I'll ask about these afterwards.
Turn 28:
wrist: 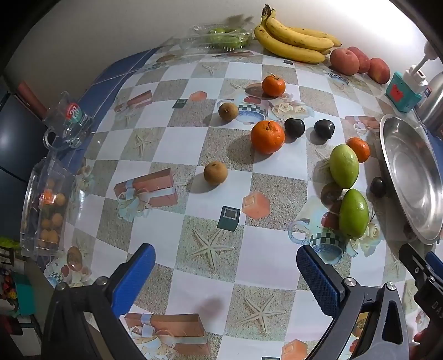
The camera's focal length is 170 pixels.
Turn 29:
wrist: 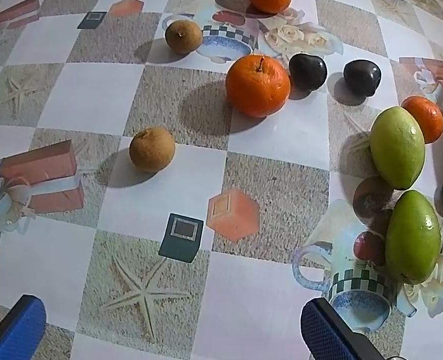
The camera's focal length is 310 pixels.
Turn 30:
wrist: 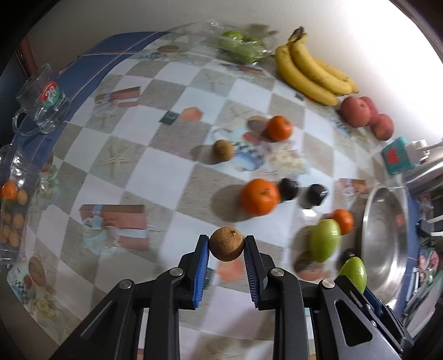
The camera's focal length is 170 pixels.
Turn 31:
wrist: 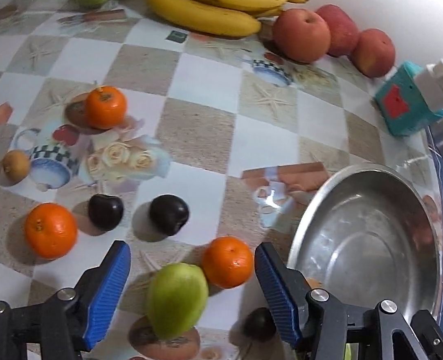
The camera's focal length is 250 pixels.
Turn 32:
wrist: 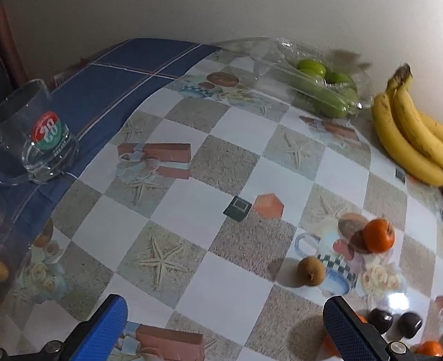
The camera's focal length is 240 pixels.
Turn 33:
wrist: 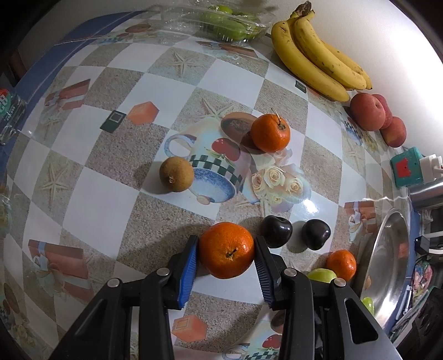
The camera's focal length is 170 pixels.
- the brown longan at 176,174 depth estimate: 114mm
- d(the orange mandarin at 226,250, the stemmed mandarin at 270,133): 98mm
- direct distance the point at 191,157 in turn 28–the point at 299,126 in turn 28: 143mm
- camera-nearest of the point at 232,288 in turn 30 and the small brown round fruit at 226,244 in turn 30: the small brown round fruit at 226,244 in turn 30
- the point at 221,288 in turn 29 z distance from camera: 159mm
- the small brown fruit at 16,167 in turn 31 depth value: 147mm
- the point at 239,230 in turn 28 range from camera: 173mm
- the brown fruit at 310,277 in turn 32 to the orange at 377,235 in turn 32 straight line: 87mm
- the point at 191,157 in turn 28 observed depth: 209mm
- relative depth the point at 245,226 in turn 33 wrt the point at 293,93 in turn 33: -43mm
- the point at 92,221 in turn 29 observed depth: 166mm
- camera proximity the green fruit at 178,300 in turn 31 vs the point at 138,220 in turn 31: the green fruit at 178,300 in turn 31
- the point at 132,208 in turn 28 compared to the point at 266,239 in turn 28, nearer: the point at 266,239 in turn 28
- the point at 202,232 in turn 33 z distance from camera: 132mm
